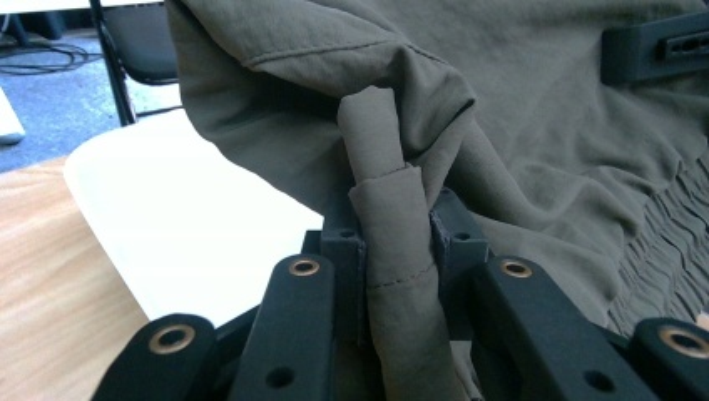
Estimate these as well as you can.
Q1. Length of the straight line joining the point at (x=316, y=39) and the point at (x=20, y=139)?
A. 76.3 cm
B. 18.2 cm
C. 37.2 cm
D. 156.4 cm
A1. D

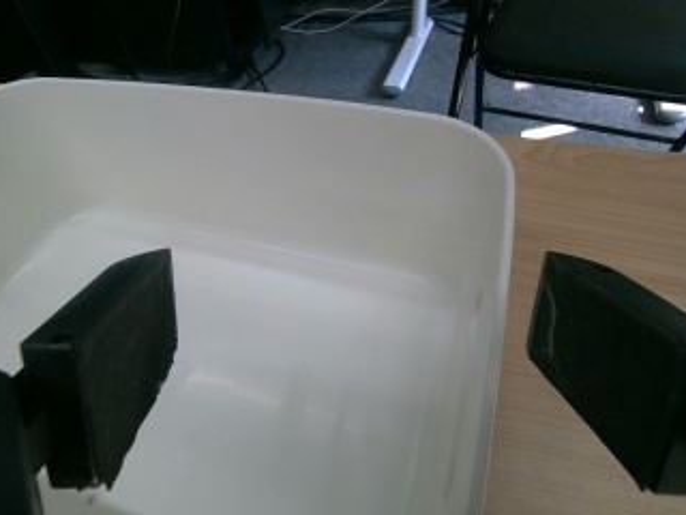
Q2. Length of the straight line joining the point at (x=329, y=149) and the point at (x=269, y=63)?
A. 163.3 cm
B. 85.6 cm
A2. A

